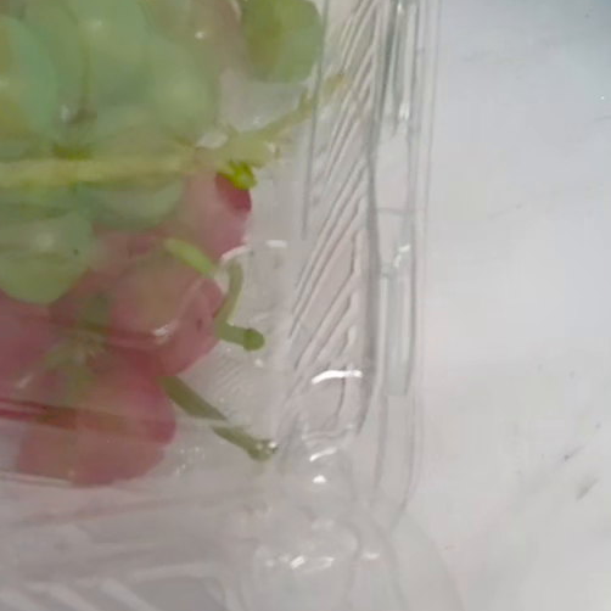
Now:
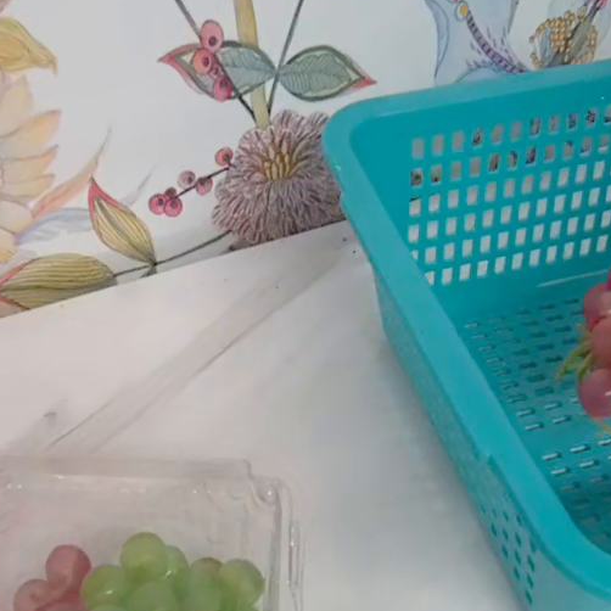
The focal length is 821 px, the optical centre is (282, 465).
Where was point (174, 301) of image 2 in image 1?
out of view
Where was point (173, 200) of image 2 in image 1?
out of view
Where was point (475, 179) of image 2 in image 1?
out of view
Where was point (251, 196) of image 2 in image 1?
out of view
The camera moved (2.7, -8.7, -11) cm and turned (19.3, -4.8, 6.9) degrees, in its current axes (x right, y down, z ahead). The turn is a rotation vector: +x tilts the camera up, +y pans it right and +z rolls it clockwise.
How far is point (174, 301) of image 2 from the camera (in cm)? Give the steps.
Match in image 1: out of view, so can't triangulate
Estimated depth: about 45.5 cm
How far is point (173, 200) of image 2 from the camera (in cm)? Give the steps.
Match in image 1: out of view, so can't triangulate
Estimated depth: about 45.2 cm
